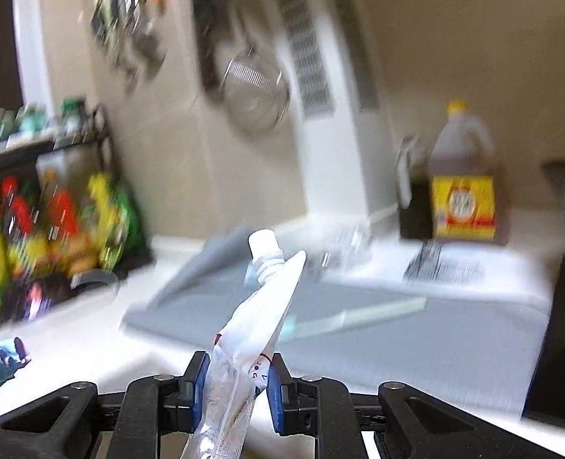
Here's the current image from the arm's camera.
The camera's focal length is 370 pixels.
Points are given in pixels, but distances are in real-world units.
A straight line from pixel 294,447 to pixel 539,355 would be 236 millimeters long.
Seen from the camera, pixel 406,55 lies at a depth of 694 millimeters.
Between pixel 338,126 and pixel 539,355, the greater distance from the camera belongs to pixel 338,126.
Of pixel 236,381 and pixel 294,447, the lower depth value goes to pixel 236,381.
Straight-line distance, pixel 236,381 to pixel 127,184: 806 millimeters.
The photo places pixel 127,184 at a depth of 829 millimeters.
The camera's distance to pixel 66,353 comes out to 456 millimeters.
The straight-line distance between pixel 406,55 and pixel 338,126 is 227 millimeters.
